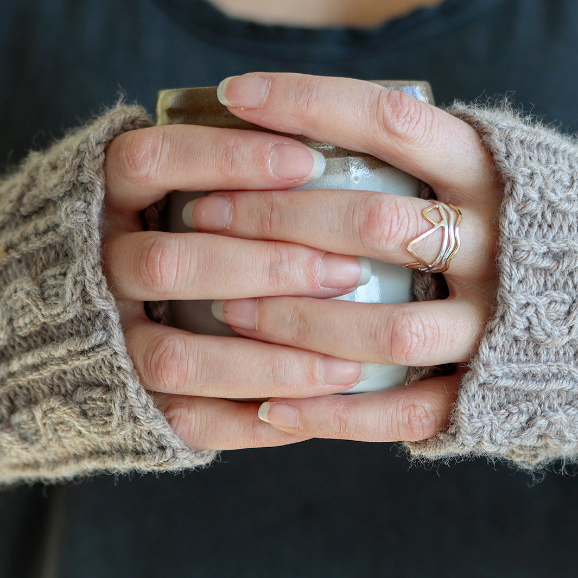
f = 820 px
Q: How wide should I open the fingers to get around the glazed mug at (x=331, y=177)?
A: 8.6 centimetres
Q: What length does the rose gold wire ring at (x=446, y=238) have?
A: 1.8 centimetres
